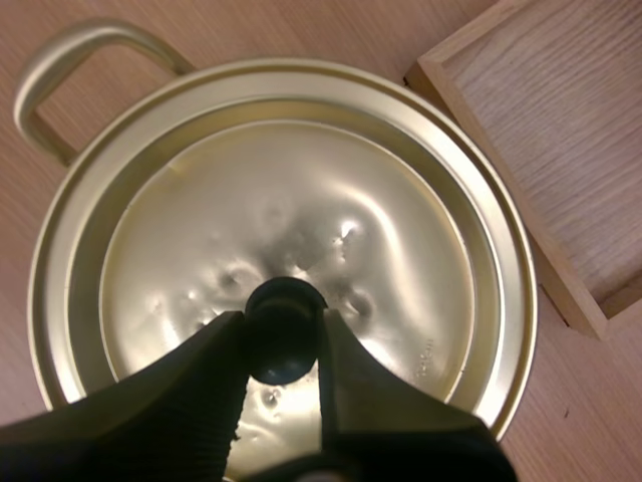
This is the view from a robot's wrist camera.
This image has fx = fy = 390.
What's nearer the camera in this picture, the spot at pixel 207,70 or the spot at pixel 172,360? The spot at pixel 172,360
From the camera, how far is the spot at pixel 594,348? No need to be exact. 21 cm
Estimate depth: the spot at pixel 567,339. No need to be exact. 21 cm
